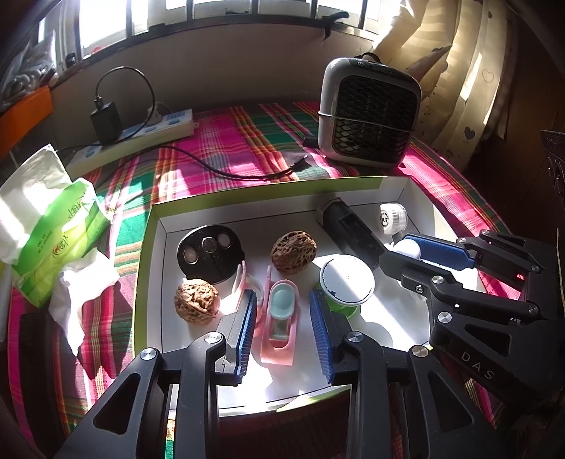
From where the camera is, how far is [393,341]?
4.93 inches

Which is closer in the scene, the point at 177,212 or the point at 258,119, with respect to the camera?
the point at 177,212

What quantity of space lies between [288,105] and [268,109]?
5.3cm

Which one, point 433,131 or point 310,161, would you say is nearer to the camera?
point 310,161

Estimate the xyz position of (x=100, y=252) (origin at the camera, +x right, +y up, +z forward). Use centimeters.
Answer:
(-15.9, -1.1, 14.1)

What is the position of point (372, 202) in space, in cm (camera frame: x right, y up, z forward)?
(9.0, 3.8, 20.3)

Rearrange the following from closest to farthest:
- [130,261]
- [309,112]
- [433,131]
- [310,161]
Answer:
1. [130,261]
2. [310,161]
3. [309,112]
4. [433,131]

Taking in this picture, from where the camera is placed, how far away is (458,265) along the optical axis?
111mm

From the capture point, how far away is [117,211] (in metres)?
0.189

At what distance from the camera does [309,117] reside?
0.356 m

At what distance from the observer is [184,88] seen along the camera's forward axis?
13.86 inches

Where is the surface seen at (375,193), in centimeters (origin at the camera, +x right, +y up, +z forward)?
(9.1, 4.6, 19.5)

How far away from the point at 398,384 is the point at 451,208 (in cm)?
26.5

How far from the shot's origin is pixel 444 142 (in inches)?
23.31

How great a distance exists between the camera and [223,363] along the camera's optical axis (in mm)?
69

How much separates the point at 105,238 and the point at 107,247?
1.5cm

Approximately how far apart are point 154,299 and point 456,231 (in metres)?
0.304

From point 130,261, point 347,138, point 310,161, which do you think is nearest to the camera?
point 130,261

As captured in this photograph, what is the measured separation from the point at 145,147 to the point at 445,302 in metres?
0.390

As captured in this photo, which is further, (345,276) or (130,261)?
(130,261)

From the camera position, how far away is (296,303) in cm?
12.2

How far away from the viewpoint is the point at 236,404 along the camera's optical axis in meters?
0.099

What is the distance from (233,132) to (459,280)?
0.340 metres
